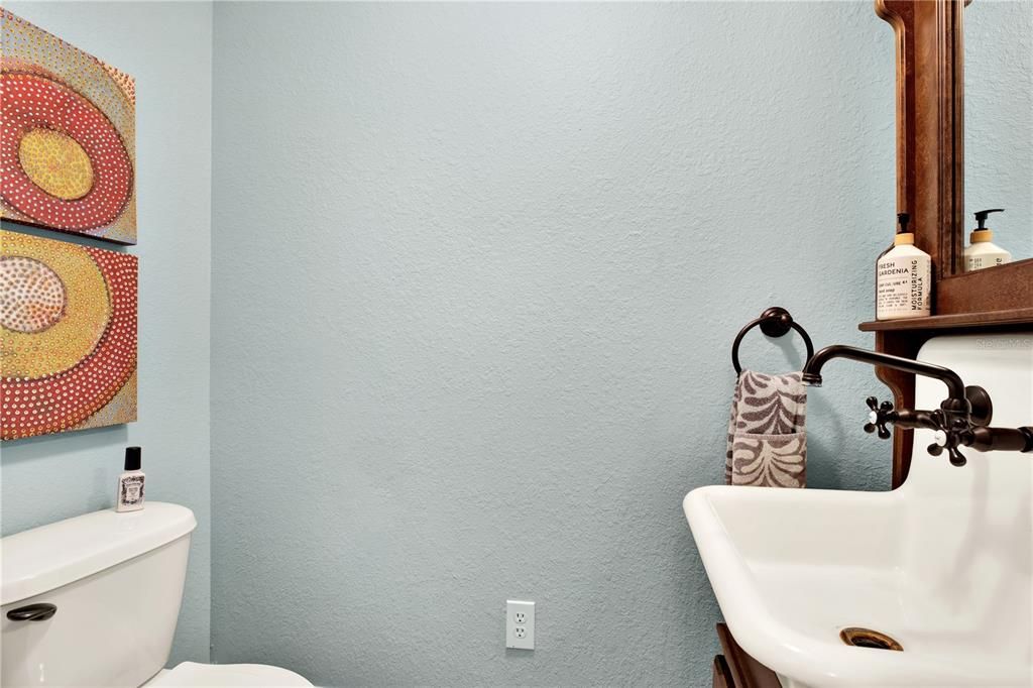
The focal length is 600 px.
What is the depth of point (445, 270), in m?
1.533
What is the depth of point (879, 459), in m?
1.339
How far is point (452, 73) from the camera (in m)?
1.530
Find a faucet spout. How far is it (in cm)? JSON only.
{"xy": [890, 362], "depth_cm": 87.9}
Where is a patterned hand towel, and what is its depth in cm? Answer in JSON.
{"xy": [768, 432], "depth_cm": 127.3}
